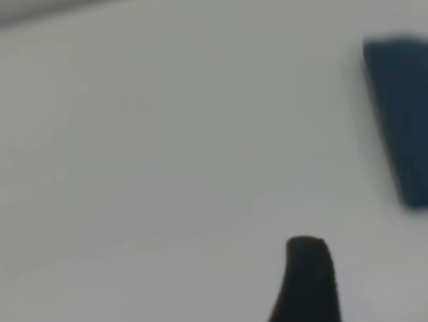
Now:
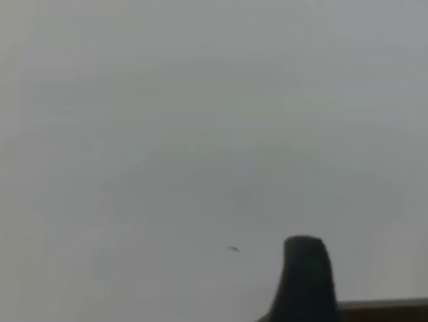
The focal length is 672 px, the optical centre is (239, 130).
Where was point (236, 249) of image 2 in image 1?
out of view
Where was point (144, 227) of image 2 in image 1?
out of view
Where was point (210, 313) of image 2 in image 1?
out of view
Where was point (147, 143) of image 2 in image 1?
out of view
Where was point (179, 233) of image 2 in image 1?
out of view
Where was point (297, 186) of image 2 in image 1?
out of view
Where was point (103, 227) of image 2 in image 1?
out of view
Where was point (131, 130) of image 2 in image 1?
out of view
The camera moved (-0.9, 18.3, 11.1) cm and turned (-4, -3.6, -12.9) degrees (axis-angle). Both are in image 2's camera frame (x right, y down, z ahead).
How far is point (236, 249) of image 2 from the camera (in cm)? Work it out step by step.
In image 1: out of view, so can't triangulate
Depth by eye ~ 39.6 cm
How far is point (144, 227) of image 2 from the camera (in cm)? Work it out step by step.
In image 1: out of view, so can't triangulate
Depth by eye ~ 40.3 cm
